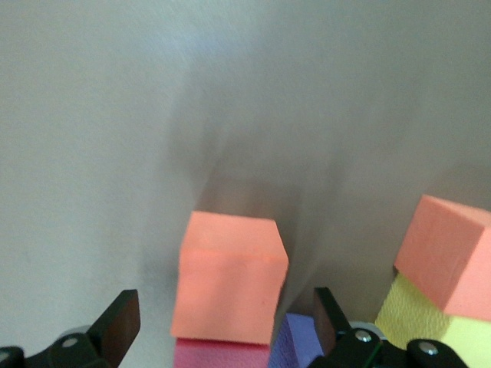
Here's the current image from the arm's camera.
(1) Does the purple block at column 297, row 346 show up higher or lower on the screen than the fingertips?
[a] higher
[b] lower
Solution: b
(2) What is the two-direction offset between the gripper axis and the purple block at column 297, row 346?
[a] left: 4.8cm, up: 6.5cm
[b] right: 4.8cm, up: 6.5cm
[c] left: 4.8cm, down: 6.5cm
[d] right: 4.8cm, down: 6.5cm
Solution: d
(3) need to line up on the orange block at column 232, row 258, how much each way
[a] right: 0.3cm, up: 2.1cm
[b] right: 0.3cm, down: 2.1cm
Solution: a
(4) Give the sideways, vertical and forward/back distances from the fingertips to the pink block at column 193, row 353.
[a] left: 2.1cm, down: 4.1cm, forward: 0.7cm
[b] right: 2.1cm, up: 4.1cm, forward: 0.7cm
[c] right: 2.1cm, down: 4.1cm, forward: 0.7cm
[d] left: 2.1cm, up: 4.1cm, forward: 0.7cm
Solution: a
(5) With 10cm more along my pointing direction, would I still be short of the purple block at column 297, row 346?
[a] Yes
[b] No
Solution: b
